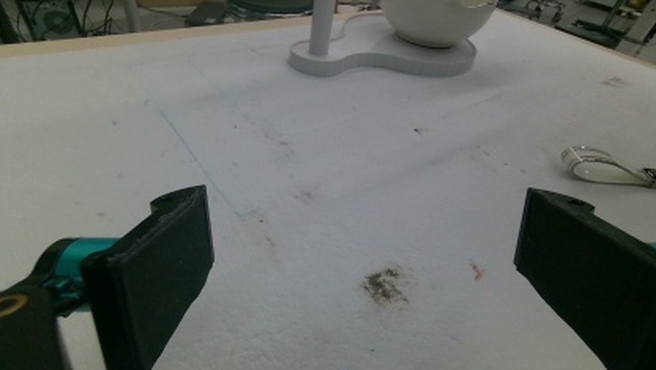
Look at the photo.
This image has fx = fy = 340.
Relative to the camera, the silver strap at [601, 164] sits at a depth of 27.7 centimetres.
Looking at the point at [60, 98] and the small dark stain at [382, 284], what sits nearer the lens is the small dark stain at [382, 284].
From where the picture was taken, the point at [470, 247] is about 20.1 centimetres away.
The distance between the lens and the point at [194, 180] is 21.4 centimetres.
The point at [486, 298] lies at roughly 17.7 centimetres from the camera.
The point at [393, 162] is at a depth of 25.3 centimetres.
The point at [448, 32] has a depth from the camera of 37.8 centimetres.
